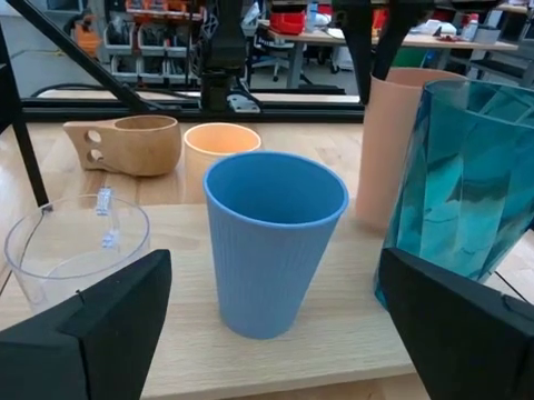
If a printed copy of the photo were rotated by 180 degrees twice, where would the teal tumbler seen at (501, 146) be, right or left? Right.
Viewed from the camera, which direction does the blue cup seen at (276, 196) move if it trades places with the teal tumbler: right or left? Right.
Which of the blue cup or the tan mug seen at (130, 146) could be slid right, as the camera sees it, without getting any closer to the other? The blue cup.
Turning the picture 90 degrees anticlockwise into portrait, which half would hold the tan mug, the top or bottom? Bottom.
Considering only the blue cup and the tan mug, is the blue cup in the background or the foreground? The foreground.
